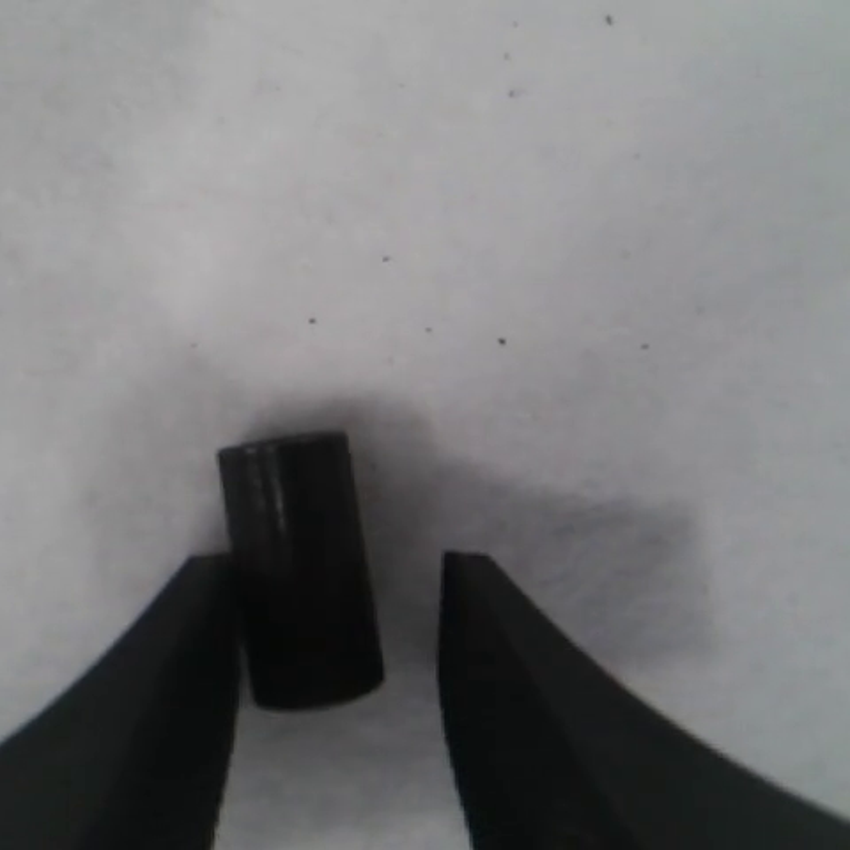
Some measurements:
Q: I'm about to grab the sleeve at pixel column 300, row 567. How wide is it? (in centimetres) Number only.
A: 1.7
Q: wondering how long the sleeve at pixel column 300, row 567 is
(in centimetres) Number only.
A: 3.4
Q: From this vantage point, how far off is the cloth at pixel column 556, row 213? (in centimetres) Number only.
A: 13.2
